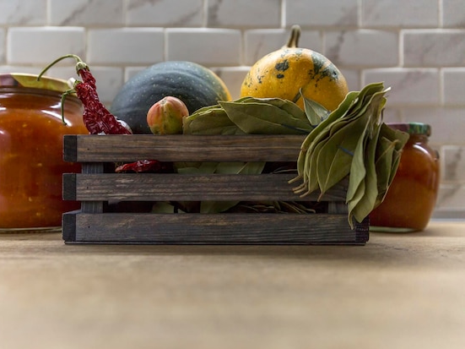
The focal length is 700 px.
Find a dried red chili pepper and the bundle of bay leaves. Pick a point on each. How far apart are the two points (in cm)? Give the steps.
Dried red chili pepper: at (100, 113), depth ≈ 58.7 cm
Bundle of bay leaves: at (319, 149), depth ≈ 53.2 cm
Gap in the image plane ≈ 17.7 cm
Depth gap = 58.7 - 53.2 = 5.5 cm
Straight-line distance = √(gap in the image plane² + depth gap²) = √(17.7² + 5.5²) = 18.5 cm
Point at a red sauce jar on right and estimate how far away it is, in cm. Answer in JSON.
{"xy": [410, 185], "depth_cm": 65.5}
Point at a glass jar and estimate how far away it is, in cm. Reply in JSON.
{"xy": [17, 155], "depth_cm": 62.1}
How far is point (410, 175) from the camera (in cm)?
65.6
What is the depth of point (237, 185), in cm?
55.6
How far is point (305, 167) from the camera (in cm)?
53.8
